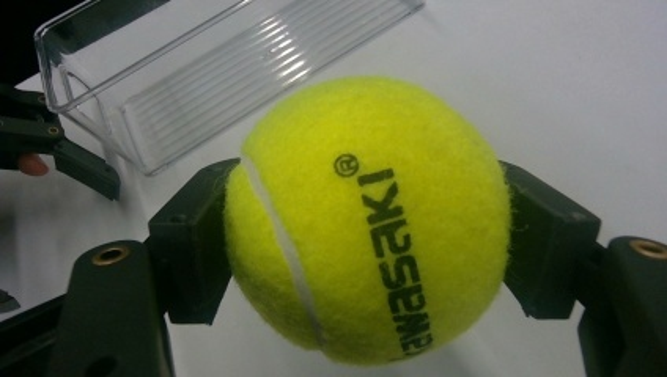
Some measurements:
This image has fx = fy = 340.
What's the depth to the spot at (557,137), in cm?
19.1
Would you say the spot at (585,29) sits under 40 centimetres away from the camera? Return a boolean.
True
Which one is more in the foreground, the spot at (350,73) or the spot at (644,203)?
spot at (644,203)
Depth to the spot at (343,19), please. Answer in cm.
27.9
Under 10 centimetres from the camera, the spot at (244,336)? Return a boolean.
False
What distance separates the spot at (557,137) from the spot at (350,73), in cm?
14.1
